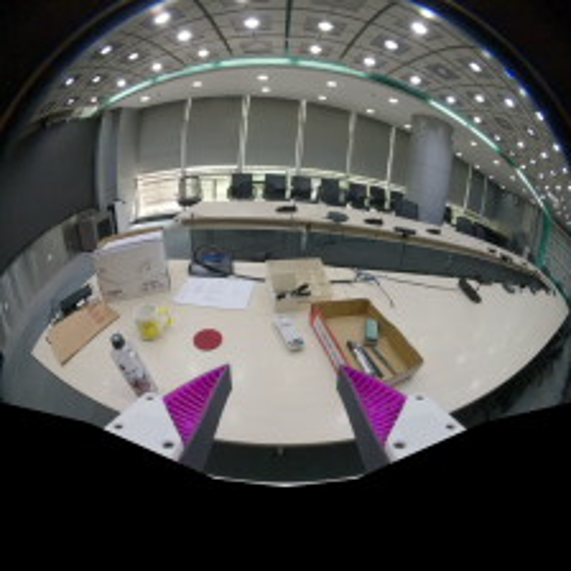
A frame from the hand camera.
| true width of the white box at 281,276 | 21.7cm |
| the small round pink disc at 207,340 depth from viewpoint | 62.4cm |
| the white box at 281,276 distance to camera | 83.3cm |
